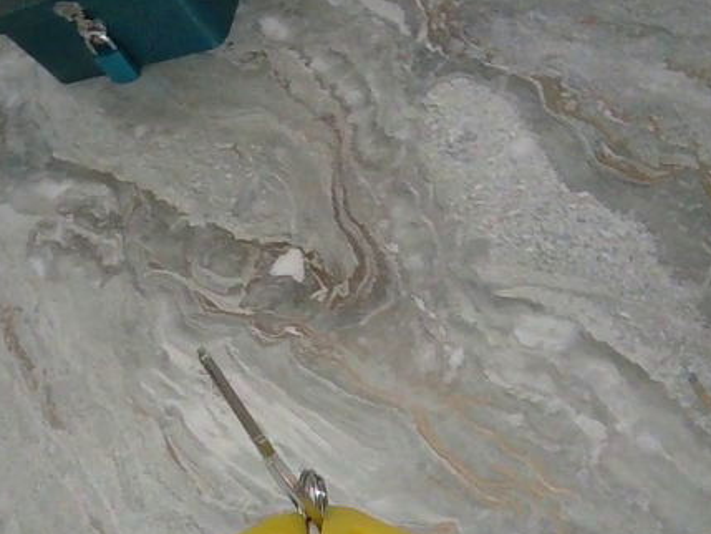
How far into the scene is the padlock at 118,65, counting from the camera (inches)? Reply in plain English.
The estimated depth of the padlock at 118,65 from the camera is 18.2 inches.

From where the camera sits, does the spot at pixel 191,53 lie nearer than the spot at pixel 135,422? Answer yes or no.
no

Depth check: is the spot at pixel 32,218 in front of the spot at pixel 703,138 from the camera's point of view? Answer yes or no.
no

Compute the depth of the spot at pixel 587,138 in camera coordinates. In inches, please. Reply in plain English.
The camera sees the spot at pixel 587,138 at a depth of 11.8 inches.

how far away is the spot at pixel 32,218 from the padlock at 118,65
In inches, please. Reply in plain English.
Going straight from the padlock at 118,65 to the spot at pixel 32,218 covers 5.0 inches.

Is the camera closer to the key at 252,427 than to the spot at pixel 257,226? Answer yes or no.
yes

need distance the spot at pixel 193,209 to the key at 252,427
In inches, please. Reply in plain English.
Measured point to point, the spot at pixel 193,209 and the key at 252,427 are 5.9 inches apart.

